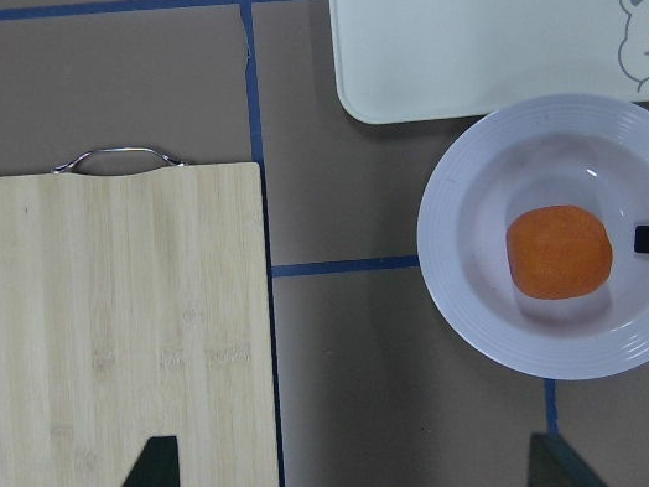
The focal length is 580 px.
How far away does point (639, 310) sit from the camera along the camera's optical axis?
1.612 feet

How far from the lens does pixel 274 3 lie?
50.1cm

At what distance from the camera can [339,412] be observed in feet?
1.671

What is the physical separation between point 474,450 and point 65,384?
1.181 feet

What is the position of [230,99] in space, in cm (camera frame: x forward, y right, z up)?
(50.3, -8.1, 12.5)

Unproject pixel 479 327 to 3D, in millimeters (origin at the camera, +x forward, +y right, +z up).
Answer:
(490, 130, -71)

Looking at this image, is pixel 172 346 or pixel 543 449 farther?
pixel 172 346

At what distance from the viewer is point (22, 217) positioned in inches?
19.33

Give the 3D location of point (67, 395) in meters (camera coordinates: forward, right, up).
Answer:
(0.490, -0.219, -0.130)

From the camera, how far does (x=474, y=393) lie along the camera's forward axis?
1.683ft

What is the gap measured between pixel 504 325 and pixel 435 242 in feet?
0.314

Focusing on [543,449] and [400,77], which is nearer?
[543,449]

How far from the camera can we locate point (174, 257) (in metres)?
0.494

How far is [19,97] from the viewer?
0.496 meters

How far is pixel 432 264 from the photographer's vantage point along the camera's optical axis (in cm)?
47.9

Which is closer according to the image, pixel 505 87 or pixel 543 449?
pixel 543 449

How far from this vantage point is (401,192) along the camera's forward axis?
511mm

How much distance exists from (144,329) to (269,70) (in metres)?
0.248

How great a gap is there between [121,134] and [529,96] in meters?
0.358

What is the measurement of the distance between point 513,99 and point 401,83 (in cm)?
10.0

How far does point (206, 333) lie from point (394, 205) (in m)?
0.198
